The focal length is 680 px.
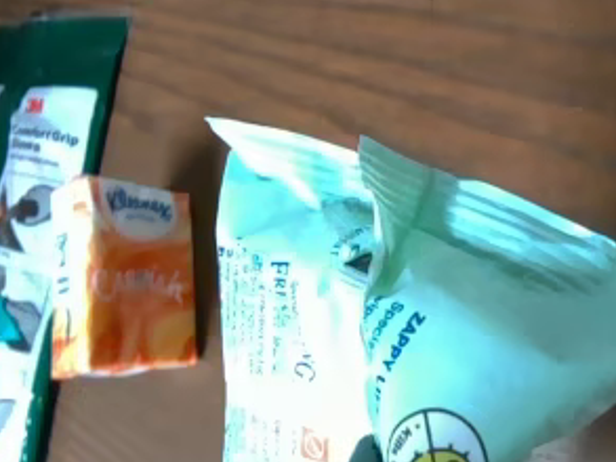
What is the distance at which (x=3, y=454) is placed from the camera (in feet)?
1.176

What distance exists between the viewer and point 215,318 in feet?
0.952

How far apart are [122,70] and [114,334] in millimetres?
150

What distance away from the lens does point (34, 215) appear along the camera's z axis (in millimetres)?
366

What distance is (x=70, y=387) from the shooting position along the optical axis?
13.91 inches

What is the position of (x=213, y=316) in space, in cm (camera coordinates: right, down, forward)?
(-3.8, 3.5, 29.1)

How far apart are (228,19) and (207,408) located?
16.6 centimetres

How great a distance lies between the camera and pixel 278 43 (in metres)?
0.285

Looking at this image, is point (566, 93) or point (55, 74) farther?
point (55, 74)

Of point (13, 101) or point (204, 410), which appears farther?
point (13, 101)

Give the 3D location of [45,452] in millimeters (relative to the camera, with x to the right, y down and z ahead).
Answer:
(-128, 111, 361)

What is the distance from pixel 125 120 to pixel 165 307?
0.111m

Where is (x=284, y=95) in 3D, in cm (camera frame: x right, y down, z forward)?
(-0.8, -5.4, 27.9)

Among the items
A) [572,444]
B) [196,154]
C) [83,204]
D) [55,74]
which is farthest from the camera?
[55,74]

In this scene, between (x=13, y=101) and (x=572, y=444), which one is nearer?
(x=572, y=444)

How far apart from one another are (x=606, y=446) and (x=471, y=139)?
0.338ft

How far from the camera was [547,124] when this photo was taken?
0.201 metres

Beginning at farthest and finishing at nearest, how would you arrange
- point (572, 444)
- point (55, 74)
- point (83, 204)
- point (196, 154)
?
1. point (55, 74)
2. point (196, 154)
3. point (83, 204)
4. point (572, 444)

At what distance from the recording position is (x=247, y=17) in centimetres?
30.0

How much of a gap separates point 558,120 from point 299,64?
0.374ft

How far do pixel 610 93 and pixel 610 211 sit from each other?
3.5 cm

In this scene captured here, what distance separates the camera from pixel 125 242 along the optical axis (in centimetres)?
27.5

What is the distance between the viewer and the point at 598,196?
0.188 m
